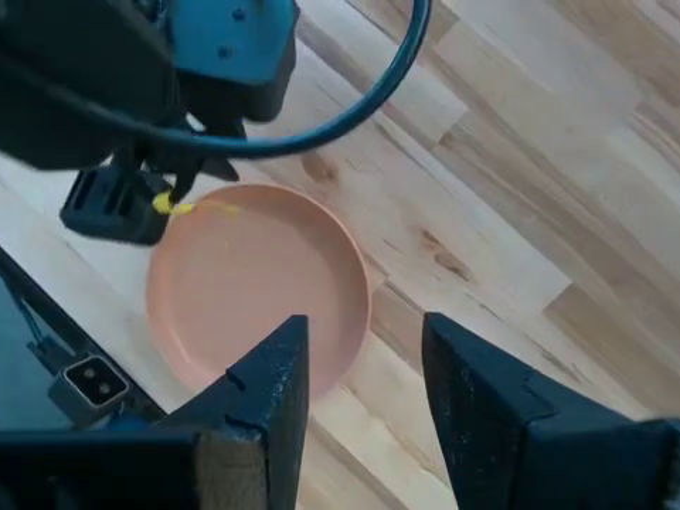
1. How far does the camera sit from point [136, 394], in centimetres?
40.2 cm.
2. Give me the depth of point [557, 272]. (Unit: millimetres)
349 mm.
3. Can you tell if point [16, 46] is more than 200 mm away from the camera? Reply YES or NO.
NO.
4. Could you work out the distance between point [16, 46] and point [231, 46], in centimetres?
9.6 cm.
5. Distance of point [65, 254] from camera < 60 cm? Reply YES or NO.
YES.
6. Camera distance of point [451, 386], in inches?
3.4 in.
